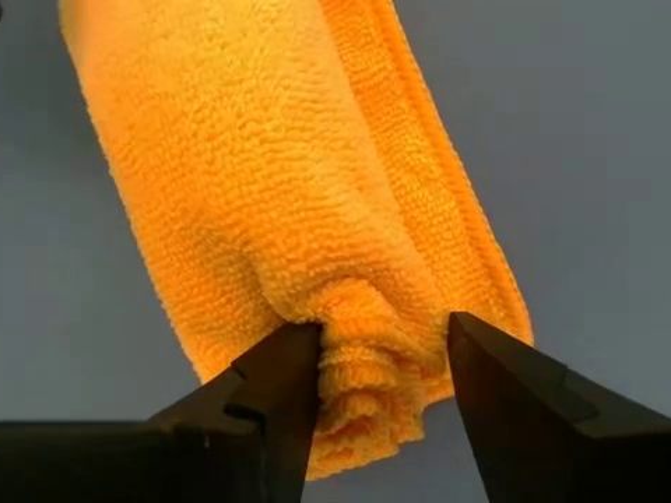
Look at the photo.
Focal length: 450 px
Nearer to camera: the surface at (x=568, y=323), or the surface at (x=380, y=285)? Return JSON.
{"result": "surface at (x=380, y=285)"}
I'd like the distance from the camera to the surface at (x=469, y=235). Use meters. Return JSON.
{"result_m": 0.118}
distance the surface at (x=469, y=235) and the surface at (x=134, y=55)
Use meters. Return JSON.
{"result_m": 0.088}
